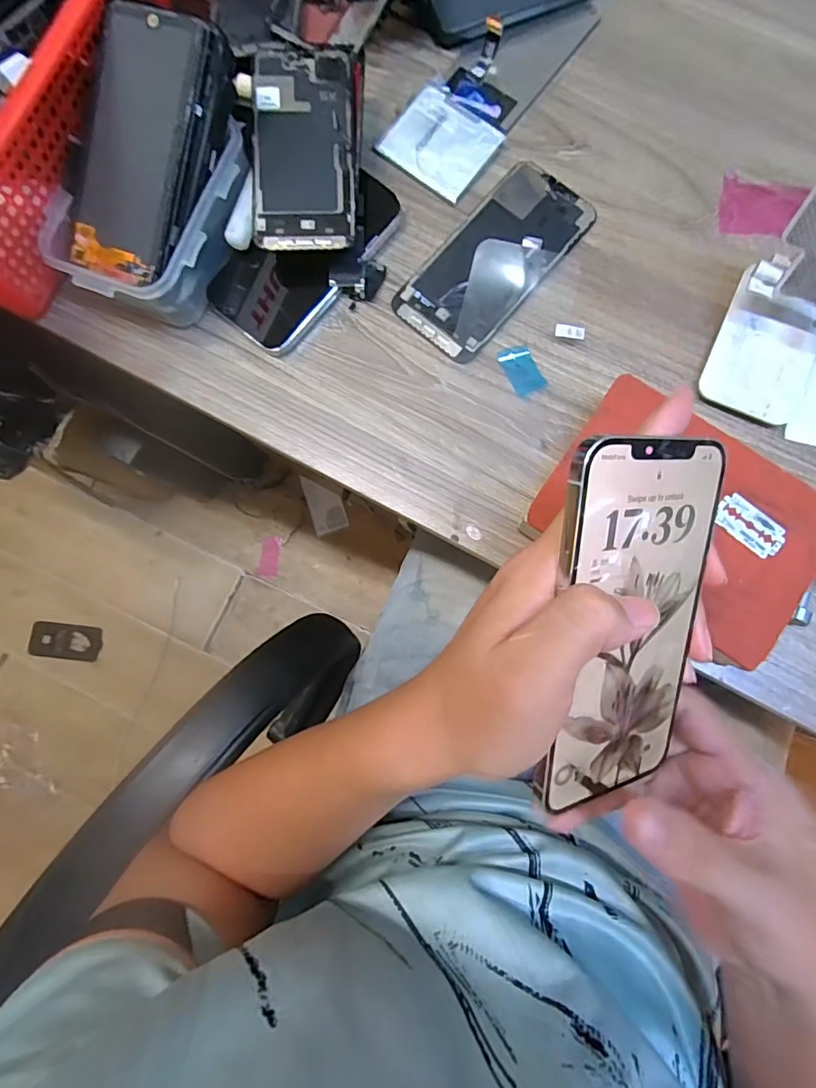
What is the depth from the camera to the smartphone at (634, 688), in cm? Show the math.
Opposite edges: (648, 437), (598, 798)
Real size across the line of sight: about 15.0 cm
Size in pixels = sqrt((648 - 598)^2 + (798 - 437)^2) = 364 px
Focal length: about 500 px
Depth = focal length * real size / size in pixels = 500 * 15.0 / 364 = 20.6 cm
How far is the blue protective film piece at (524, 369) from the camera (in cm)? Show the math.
Opposite edges: (508, 348), (534, 394)
Real size across the line of sight: about 3.7 cm
Size in pixels = sqrt((534 - 508)^2 + (394 - 348)^2) = 53 px
Depth = focal length * real size / size in pixels = 500 * 3.7 / 53 = 34.9 cm
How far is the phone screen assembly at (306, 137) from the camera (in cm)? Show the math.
Opposite edges: (303, 50), (303, 251)
Real size across the line of sight: about 13.7 cm
Size in pixels = 251 - 50 = 201 px
Depth = focal length * real size / size in pixels = 500 * 13.7 / 201 = 34.1 cm
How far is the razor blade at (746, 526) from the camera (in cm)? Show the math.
Opposite edges: (719, 502), (781, 549)
Real size across the line of sight: about 4.6 cm
Size in pixels = sqrt((781 - 719)^2 + (549 - 502)^2) = 78 px
Depth = focal length * real size / size in pixels = 500 * 4.6 / 78 = 29.5 cm
